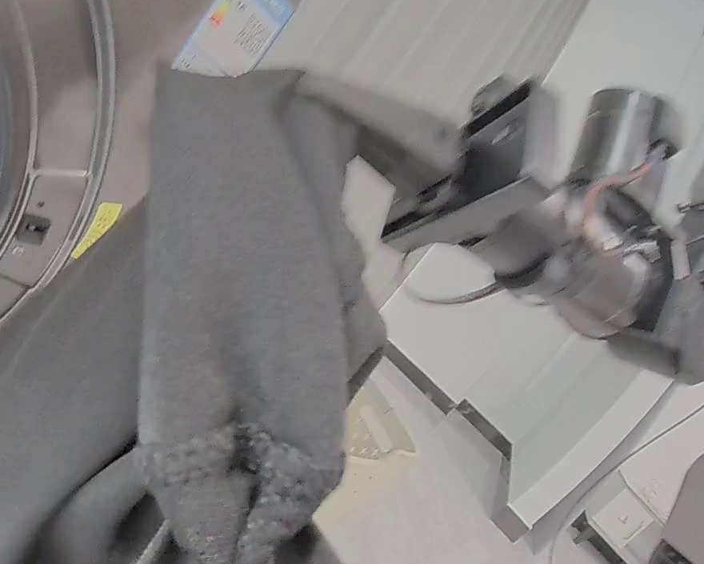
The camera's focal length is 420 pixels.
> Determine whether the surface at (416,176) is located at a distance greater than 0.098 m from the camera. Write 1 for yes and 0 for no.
1
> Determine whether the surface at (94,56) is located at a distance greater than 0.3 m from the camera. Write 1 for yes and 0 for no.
0
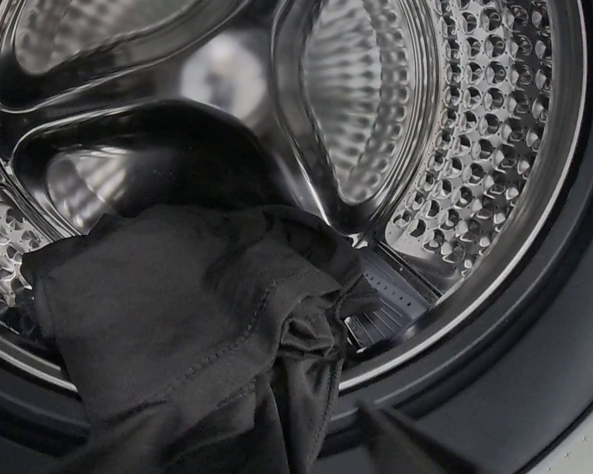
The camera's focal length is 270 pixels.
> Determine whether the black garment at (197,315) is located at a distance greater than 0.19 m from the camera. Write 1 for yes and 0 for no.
0
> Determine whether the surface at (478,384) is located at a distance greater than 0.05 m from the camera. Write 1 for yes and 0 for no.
1
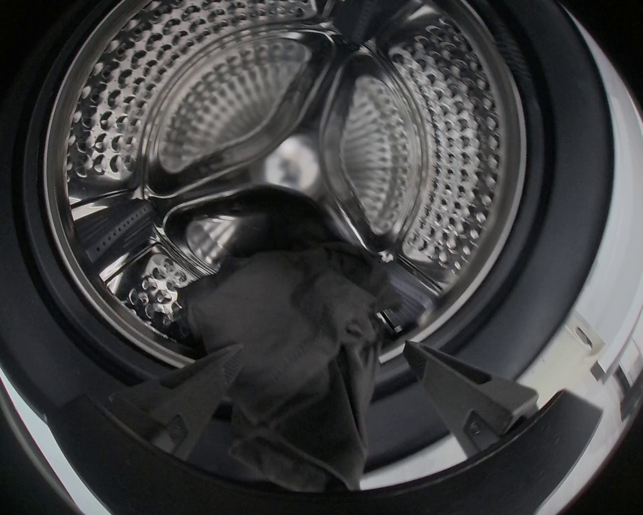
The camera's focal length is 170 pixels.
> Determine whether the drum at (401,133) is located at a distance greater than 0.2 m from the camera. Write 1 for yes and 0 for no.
1
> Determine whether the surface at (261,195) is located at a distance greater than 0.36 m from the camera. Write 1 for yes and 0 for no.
0
